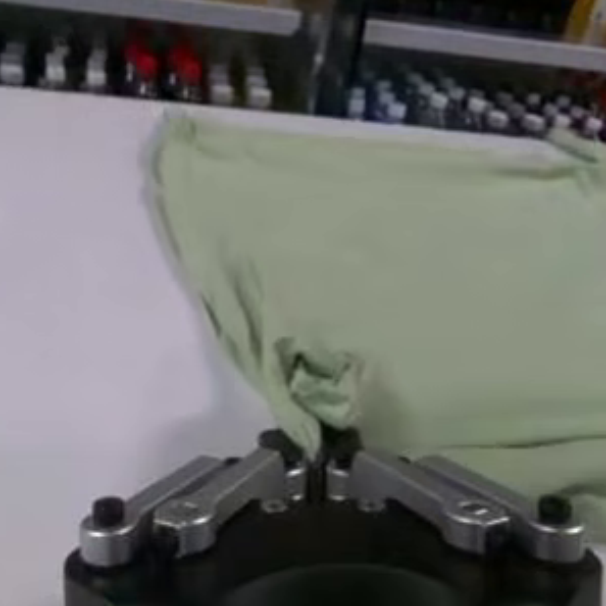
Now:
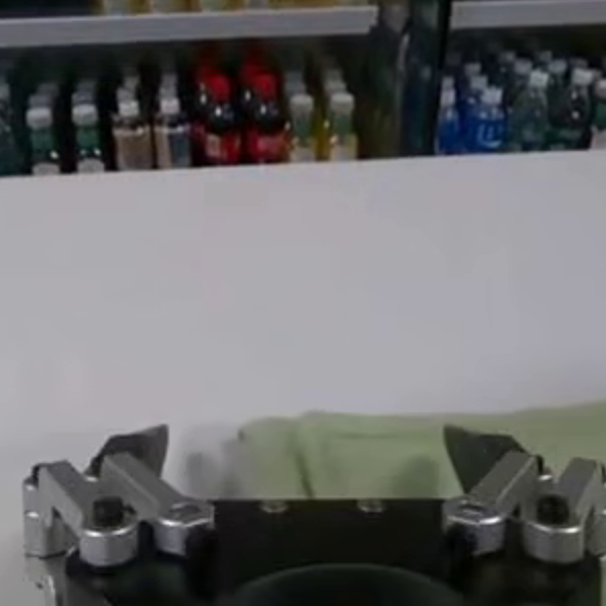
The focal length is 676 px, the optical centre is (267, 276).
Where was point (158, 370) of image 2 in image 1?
[63, 228]
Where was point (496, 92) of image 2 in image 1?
[401, 108]
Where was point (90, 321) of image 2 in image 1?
[9, 190]
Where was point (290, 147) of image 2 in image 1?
hidden
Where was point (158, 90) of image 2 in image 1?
[86, 62]
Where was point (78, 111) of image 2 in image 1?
[5, 69]
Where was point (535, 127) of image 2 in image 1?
hidden
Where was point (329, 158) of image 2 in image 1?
hidden
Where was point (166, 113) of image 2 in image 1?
[92, 83]
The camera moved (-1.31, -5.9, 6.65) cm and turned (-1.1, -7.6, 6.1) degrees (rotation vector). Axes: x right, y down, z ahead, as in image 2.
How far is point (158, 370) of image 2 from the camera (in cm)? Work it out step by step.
Match in image 1: (63, 228)
Lens distortion: small
Without the rotation = (63, 228) rotated by (1.1, 7.6, -6.1) degrees = (153, 233)
Parallax in y = 233 - 370 = -137 px
Pixels from centre = 233 - 276 = -43 px
Depth = (focal length × move down - pixels from centre × move ahead) / parallax = (676 × (-5.9) - (-43) × 6.65) / (-137) = (-3988.4 - (-285.95)) / (-137) = -3702.45 / (-137) = 27.0 cm
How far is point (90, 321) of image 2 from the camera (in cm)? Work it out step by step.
Match in image 1: (9, 190)
Lens distortion: small
Without the rotation = (9, 190) rotated by (1.1, 7.6, -6.1) degrees = (99, 203)
Parallax in y = 203 - 321 = -118 px
Pixels from centre = 203 - 276 = -73 px
Depth = (focal length × move down - pixels from centre × move ahead) / parallax = (676 × (-5.9) - (-73) × 6.65) / (-118) = (-3988.4 - (-485.45)) / (-118) = -3502.95 / (-118) = 29.7 cm
